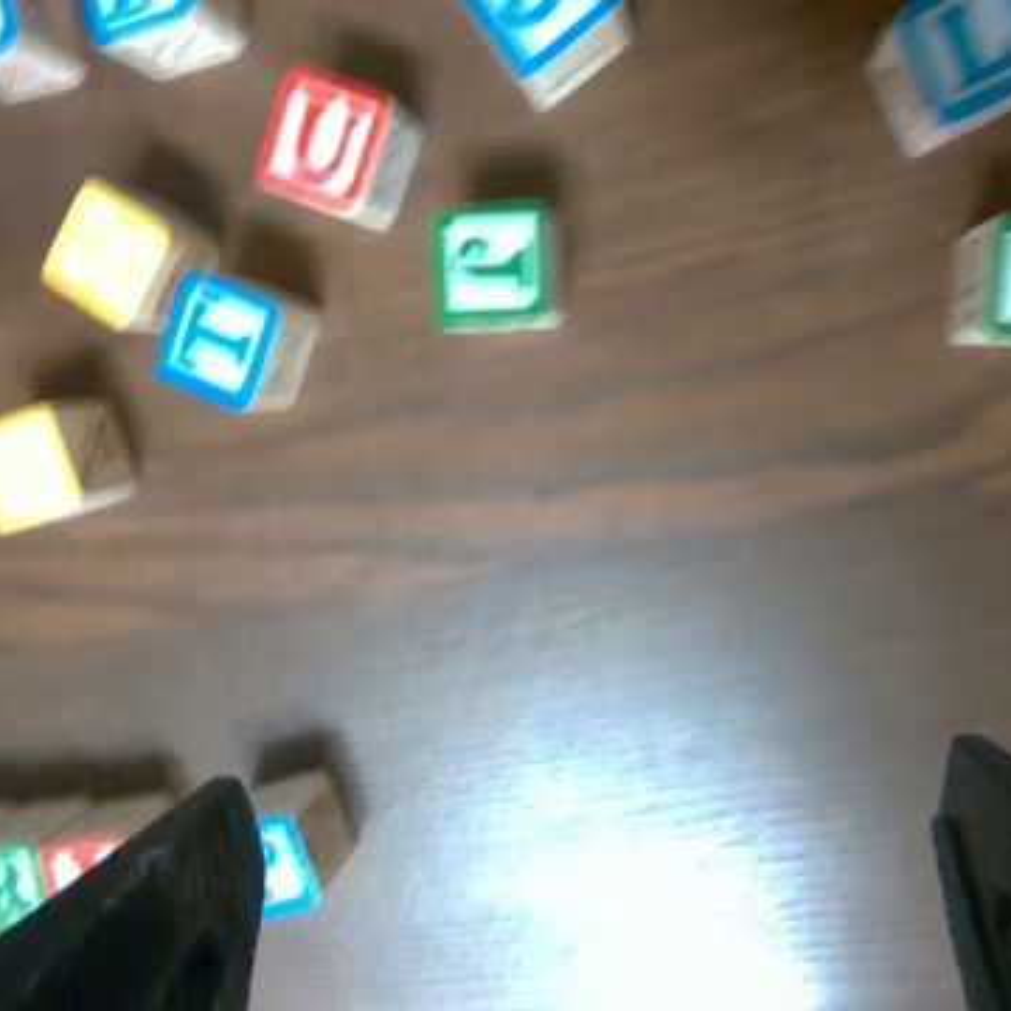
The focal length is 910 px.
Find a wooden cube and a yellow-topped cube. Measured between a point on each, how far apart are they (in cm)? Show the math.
Wooden cube: at (51, 464), depth ≈ 26.4 cm
Yellow-topped cube: at (124, 242), depth ≈ 25.2 cm
Gap across the image ≈ 6.7 cm
Depth gap = 26.4 - 25.2 = 1.2 cm
Distance = √(gap across the image² + depth gap²) = √(6.7² + 1.2²) = 6.8 cm
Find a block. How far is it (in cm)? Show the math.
Pixel: (344, 139)
Opposite edges: (271, 124), (412, 171)
Span in pixels = √((412 - 271)² + (171 - 124)²) = 149 px
Physical span ≈ 4.0 cm
Distance = focal length · physical span / span in pixels = 910 · 4.0 / 149 = 24.4 cm
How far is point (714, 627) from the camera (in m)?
0.274
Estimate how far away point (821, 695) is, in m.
0.272
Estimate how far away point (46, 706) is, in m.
0.310
